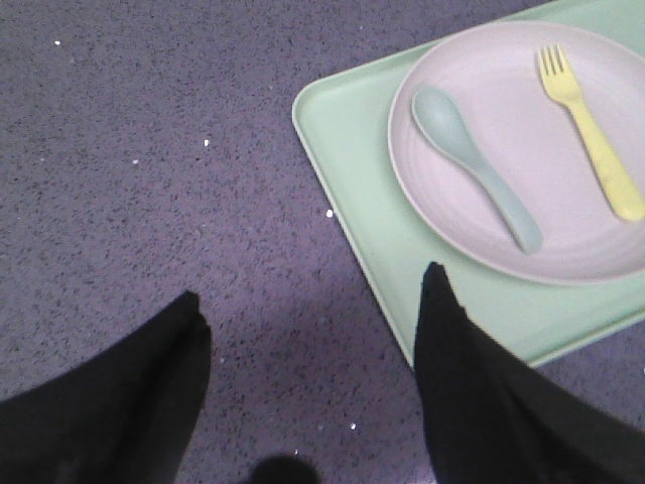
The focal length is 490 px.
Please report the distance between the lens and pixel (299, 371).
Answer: 32.0 cm
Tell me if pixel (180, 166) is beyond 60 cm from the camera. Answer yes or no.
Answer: No
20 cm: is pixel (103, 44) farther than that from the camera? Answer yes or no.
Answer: Yes
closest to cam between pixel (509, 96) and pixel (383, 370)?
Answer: Pixel (383, 370)
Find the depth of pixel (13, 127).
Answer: 40.5 cm
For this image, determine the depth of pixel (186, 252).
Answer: 35.6 cm
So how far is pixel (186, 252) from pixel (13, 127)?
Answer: 18.9 cm
